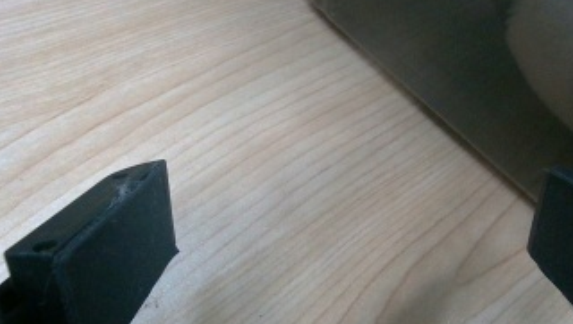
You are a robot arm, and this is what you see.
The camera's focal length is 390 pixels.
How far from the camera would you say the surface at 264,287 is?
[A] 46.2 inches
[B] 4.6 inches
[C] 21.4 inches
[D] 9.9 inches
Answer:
B
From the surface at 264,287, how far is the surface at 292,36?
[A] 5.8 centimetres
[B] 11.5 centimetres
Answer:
B
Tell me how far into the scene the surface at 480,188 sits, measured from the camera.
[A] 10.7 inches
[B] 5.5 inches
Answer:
B
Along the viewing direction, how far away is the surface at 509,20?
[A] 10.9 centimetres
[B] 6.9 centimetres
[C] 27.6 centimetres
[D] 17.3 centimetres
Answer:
A
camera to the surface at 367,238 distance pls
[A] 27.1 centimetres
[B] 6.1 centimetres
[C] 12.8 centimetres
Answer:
C
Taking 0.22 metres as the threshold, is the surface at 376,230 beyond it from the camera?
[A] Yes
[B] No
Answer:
B
